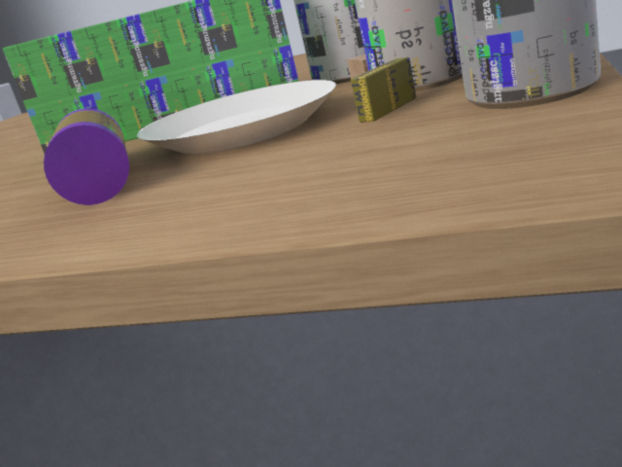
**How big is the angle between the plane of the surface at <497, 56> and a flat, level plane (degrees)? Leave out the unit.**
90

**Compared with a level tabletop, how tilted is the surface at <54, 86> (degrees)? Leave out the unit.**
90

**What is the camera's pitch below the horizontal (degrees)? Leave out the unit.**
21

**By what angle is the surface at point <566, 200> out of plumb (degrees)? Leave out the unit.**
90

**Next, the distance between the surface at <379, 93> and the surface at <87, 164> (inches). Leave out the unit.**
7.1

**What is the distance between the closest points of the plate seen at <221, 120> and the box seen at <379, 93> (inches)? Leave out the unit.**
1.1

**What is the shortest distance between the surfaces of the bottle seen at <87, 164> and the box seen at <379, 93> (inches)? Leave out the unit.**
5.6

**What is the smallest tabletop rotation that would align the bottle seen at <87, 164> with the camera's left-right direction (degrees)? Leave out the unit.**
72

